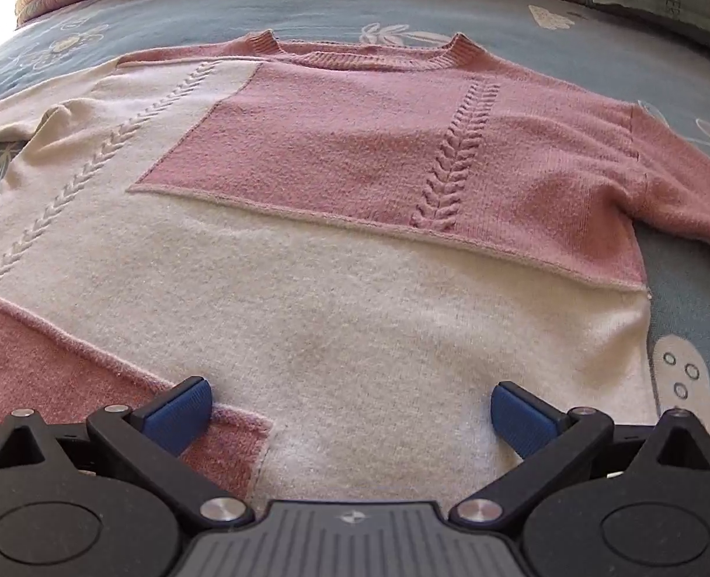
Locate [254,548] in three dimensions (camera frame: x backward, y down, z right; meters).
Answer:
(-0.050, 0.035, -0.013)

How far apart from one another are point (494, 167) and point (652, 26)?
0.73 meters

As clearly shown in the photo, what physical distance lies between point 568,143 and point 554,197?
0.06 m

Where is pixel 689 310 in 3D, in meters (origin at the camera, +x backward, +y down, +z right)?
(-0.177, 0.012, 0.173)

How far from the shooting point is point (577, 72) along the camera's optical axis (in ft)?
1.20

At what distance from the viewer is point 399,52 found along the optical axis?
36.4cm

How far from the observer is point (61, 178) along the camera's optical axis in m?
0.25

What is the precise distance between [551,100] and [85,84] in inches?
17.38

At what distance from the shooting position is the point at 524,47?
0.40 metres

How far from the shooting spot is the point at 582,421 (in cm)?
8.2

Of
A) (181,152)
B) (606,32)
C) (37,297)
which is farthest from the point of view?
(606,32)

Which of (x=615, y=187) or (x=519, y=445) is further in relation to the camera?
(x=615, y=187)

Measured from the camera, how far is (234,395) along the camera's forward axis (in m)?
0.15

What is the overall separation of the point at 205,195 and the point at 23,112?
0.32 meters

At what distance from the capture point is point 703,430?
0.07 m

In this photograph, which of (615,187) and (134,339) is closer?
(134,339)

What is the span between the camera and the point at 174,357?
6.33 inches

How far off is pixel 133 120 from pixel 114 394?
0.747 feet

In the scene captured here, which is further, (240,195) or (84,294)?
(240,195)

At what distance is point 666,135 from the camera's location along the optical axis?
0.27 meters

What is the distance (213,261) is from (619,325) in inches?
7.30

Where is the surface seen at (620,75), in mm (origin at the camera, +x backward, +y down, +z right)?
(-376, -237, 296)

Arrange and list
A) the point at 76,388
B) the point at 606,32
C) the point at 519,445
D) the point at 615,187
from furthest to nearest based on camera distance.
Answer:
1. the point at 606,32
2. the point at 615,187
3. the point at 76,388
4. the point at 519,445
